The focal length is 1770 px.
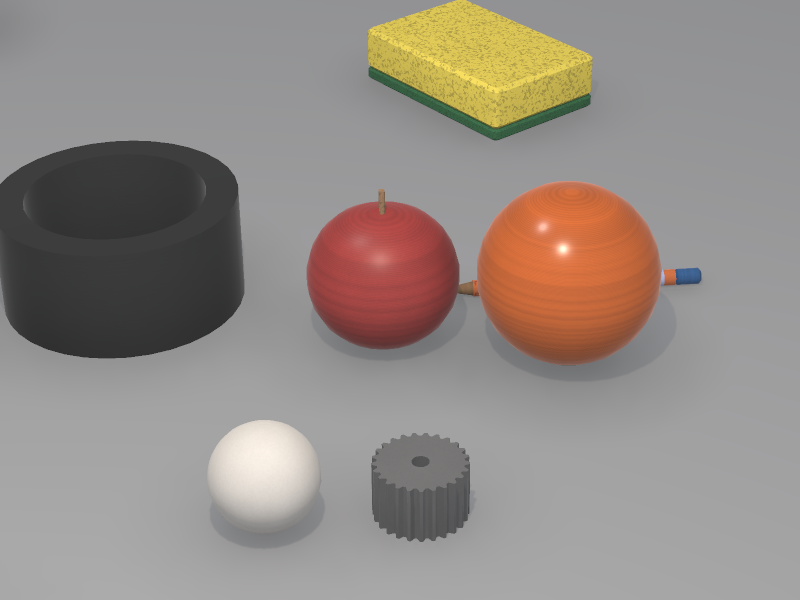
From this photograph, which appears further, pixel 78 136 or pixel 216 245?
pixel 78 136

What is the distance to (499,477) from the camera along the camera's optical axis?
0.651 meters

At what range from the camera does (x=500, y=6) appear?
1042 millimetres

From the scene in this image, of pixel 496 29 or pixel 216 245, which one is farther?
pixel 496 29

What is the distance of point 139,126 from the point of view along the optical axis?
90.8 cm

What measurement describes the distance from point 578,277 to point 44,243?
0.213 m

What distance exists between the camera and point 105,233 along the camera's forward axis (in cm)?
79.2

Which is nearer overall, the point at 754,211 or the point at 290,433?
the point at 290,433

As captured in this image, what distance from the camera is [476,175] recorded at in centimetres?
85.8

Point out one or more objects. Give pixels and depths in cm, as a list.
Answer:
- gear [420, 487]: 61.1 cm
- sponge [480, 68]: 89.6 cm

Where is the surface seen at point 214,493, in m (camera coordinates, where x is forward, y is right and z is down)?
(0.610, -0.064, 0.066)

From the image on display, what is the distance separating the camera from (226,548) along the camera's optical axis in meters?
0.618

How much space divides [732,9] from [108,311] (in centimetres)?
48.1

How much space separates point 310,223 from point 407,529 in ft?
0.772

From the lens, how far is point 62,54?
3.242ft

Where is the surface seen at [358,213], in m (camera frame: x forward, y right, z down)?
(0.708, -0.017, -0.035)

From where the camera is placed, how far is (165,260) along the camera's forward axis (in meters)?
0.706

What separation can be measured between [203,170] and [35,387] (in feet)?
0.399
